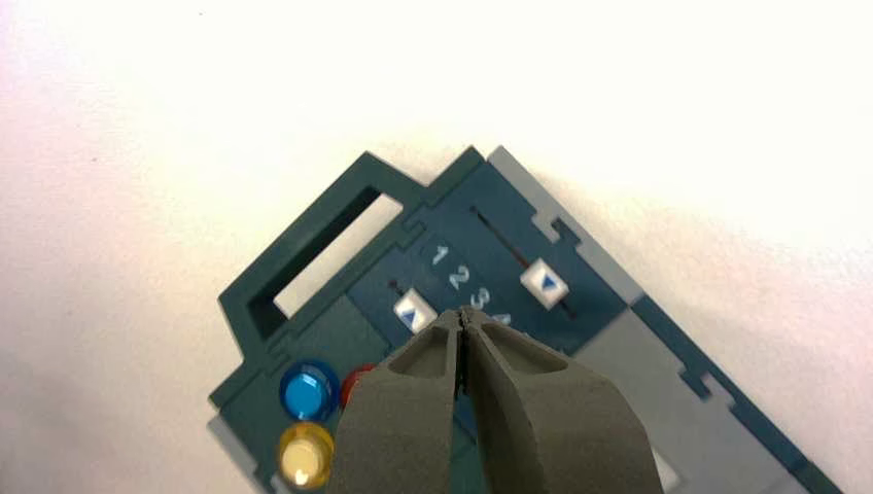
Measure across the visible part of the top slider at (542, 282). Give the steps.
Real size ≈ 2.1 cm
Endpoints: (529, 269), (560, 300)
Size in pixels = √((560 - 529)² + (300 - 269)²) = 44 px
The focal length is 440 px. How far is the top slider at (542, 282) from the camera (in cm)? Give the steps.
Depth = focal length · real size / size in pixels = 440 · 2.1 / 44 = 21.0 cm
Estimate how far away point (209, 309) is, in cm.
34.1
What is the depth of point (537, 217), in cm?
22.1
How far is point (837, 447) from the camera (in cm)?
27.0
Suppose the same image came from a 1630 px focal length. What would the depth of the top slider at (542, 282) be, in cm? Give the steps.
Depth = focal length · real size / size in pixels = 1630 · 2.1 / 44 = 77.8 cm
